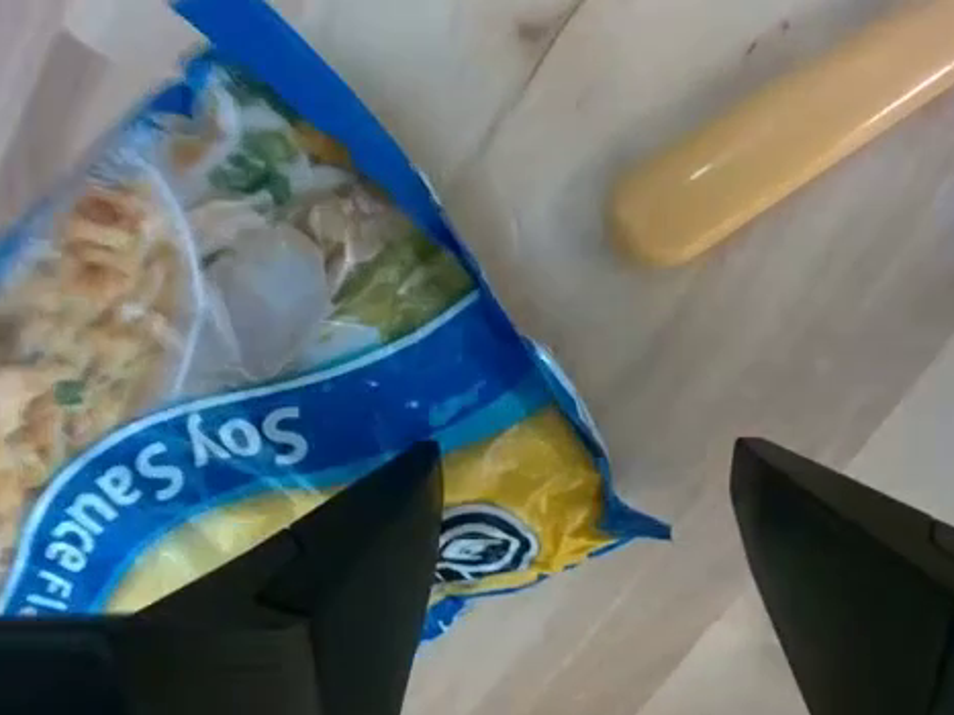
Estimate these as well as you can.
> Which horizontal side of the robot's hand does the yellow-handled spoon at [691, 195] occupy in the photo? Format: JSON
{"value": "right"}
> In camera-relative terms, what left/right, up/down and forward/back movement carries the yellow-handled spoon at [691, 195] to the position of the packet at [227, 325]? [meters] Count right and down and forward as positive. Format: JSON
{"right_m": -0.078, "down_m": 0.024, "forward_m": -0.012}
